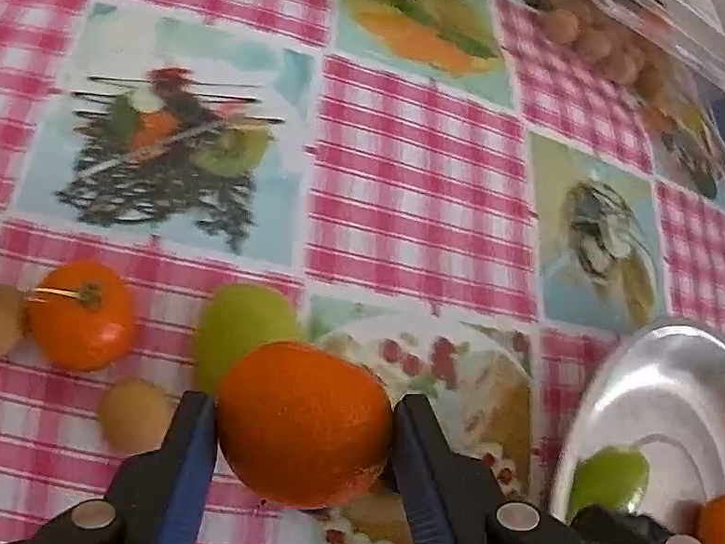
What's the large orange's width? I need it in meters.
0.038

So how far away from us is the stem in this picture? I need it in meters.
0.173

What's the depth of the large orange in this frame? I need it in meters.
0.108

